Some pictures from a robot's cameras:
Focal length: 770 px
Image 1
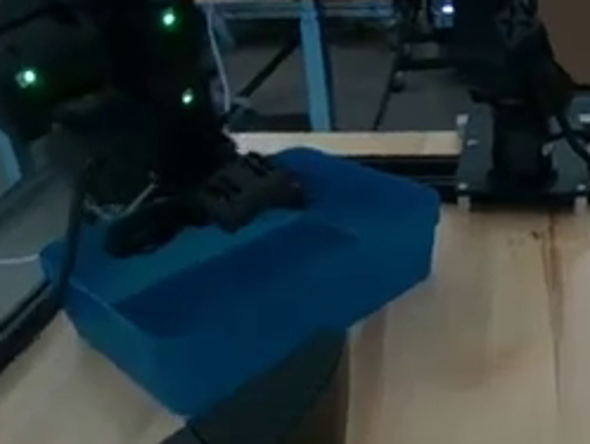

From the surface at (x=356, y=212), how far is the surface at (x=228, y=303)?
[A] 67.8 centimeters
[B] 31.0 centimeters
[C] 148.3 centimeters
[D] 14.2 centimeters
D
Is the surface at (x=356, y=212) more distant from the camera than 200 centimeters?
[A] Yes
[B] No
B
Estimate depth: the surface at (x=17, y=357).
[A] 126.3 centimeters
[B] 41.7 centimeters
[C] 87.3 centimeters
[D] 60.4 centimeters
D
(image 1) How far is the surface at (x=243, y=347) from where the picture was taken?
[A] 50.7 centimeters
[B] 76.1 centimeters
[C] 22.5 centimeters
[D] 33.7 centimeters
A
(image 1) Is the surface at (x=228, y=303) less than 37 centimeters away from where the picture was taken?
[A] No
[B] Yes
A
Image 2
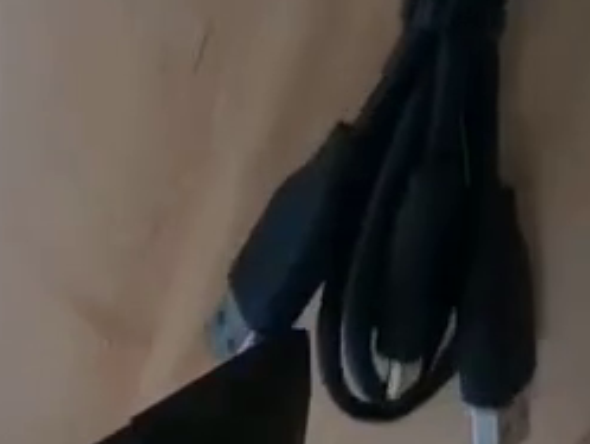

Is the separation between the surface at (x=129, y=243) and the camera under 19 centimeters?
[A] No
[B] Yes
B
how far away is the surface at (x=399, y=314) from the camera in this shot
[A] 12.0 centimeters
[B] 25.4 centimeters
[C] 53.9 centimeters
A
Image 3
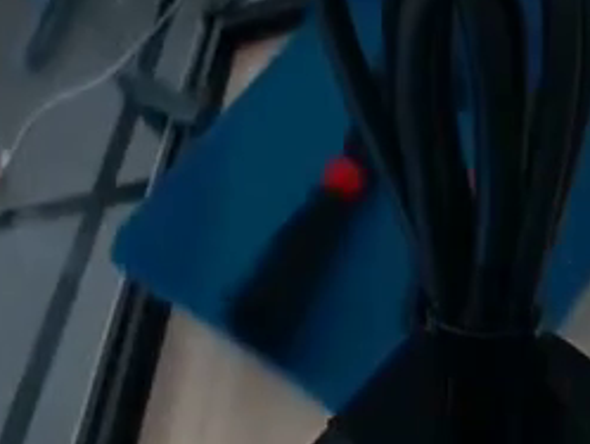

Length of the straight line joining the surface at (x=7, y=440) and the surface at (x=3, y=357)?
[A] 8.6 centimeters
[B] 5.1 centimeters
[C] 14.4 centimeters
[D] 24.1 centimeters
D
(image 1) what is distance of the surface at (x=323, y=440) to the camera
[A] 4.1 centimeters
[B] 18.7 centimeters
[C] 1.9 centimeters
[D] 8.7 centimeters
D
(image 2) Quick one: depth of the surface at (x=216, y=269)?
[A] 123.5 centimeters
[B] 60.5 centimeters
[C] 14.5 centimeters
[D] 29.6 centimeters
C
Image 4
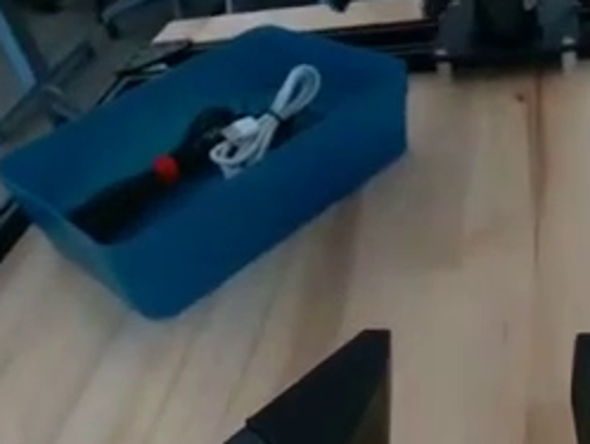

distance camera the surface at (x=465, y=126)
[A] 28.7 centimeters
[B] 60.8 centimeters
B
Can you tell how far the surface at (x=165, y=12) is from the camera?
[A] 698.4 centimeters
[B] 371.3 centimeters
B
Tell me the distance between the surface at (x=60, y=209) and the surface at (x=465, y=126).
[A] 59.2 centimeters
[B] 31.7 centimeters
B
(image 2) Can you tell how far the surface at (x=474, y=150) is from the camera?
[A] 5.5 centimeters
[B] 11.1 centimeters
B
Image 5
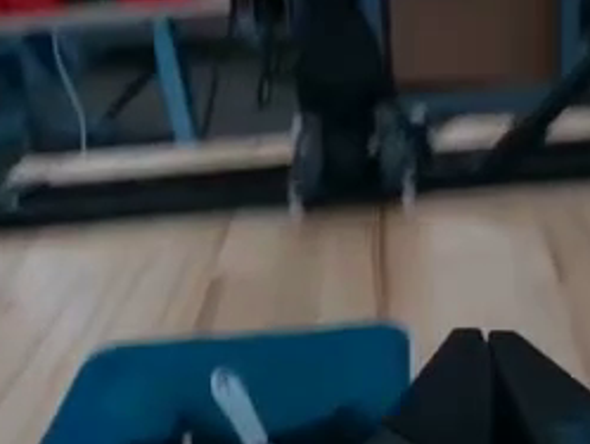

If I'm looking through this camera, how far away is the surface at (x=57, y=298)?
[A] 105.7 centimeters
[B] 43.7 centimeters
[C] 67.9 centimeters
C
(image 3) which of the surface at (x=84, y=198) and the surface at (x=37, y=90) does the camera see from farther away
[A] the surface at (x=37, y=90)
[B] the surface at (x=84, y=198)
A
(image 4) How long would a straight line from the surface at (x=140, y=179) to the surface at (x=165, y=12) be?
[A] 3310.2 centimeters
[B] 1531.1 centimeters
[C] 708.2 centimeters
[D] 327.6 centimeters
D
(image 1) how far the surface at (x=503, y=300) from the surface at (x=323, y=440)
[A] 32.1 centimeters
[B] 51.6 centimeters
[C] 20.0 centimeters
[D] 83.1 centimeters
B
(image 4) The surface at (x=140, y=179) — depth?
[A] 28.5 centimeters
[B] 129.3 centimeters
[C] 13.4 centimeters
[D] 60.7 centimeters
D
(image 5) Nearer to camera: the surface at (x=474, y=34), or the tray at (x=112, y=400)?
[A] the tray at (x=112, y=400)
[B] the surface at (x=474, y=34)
A
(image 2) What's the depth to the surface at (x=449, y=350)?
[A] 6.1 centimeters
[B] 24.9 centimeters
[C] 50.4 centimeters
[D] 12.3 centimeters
D
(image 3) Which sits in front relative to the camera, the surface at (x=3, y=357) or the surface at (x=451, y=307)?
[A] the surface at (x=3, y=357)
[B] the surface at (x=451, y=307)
B
